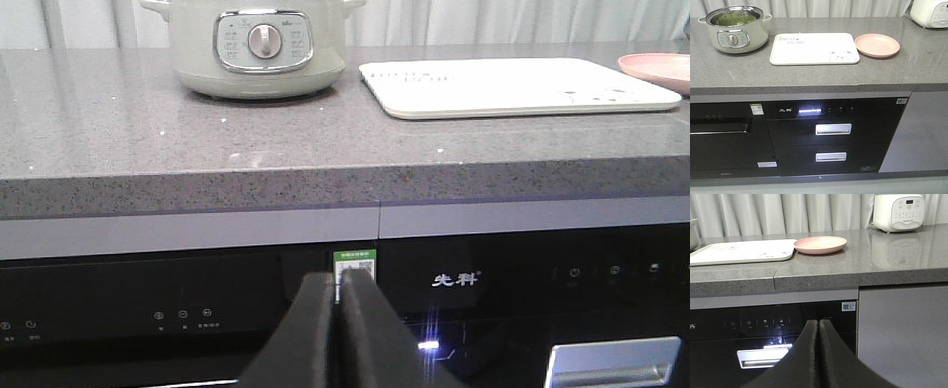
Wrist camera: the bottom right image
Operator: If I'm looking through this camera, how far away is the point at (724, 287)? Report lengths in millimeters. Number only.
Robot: 528
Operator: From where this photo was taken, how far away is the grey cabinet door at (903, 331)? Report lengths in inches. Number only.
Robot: 24.0
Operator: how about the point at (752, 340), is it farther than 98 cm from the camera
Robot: No
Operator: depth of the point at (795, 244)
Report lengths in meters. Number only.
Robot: 0.745
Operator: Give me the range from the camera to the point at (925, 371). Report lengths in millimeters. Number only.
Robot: 682
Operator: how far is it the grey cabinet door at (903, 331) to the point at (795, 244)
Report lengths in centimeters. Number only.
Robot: 47.0
